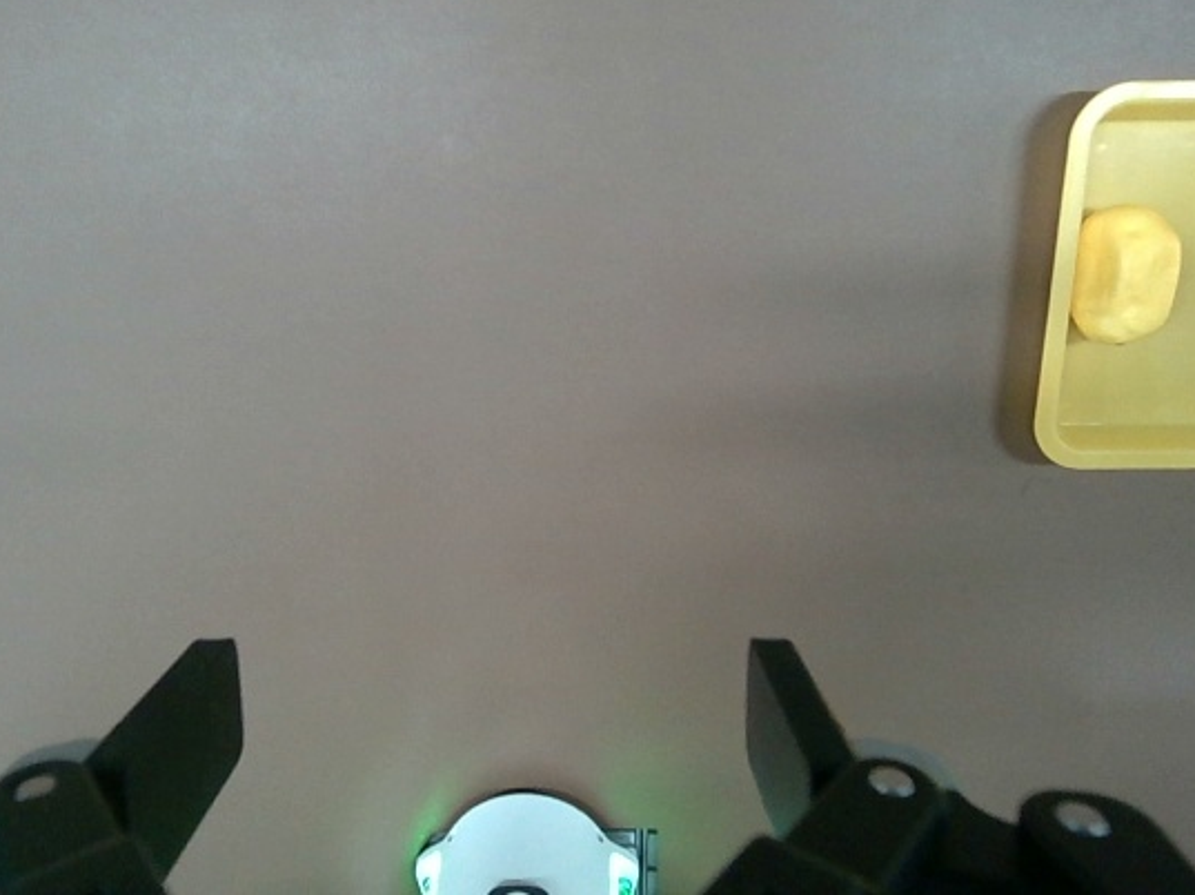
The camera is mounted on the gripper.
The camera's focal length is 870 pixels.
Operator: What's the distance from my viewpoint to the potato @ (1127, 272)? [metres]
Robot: 0.557 metres.
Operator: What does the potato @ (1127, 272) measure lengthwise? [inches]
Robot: 3.5 inches.
